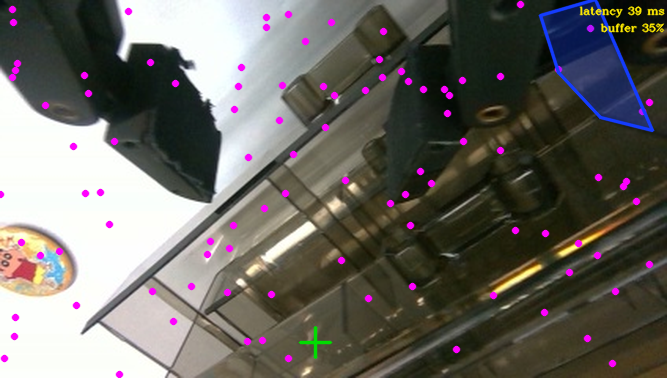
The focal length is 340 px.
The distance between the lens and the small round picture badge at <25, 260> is 0.170 m.
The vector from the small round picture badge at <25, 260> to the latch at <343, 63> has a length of 0.193 m.
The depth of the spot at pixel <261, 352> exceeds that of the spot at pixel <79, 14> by 0.034 m.
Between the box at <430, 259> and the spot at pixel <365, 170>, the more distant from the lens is the spot at pixel <365, 170>.
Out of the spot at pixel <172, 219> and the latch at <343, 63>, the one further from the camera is the spot at pixel <172, 219>.
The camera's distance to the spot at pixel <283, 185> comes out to 0.154 m.
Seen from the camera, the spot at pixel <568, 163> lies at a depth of 0.065 m.
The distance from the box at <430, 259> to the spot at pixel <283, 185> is 0.096 m.
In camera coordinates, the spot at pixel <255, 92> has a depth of 0.141 m.
